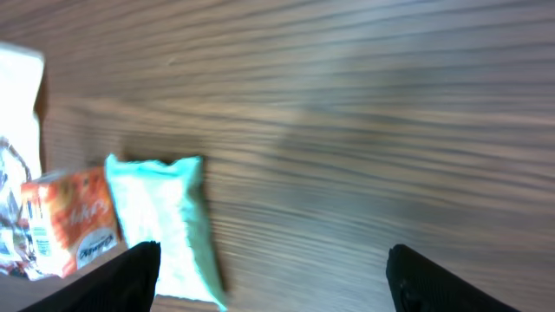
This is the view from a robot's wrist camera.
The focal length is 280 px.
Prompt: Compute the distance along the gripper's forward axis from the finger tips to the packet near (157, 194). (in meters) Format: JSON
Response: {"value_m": 0.088}

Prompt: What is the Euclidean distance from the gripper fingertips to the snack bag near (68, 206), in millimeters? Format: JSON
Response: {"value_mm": 188}

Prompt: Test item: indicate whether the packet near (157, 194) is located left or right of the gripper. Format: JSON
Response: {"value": "left"}

